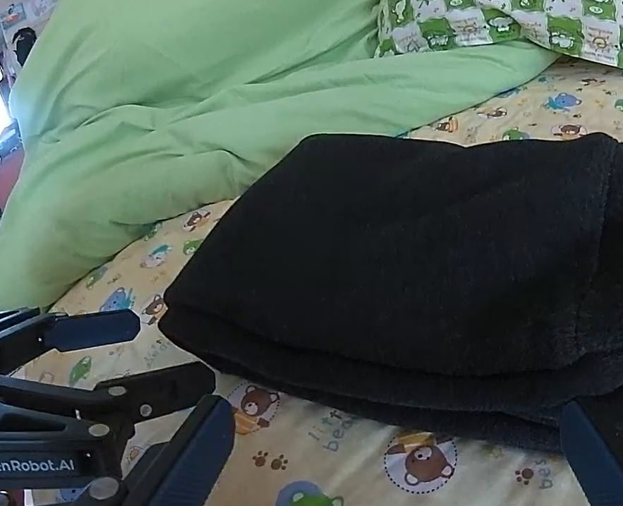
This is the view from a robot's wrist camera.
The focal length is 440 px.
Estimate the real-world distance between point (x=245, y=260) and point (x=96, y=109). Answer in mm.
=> 463
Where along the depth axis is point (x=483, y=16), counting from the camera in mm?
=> 373
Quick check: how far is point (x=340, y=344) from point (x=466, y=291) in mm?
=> 50
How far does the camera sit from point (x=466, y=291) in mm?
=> 142
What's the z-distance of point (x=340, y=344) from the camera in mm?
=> 158
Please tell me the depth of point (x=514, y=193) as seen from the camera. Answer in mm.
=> 154
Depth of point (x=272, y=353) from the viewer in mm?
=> 179
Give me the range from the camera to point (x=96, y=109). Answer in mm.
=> 523
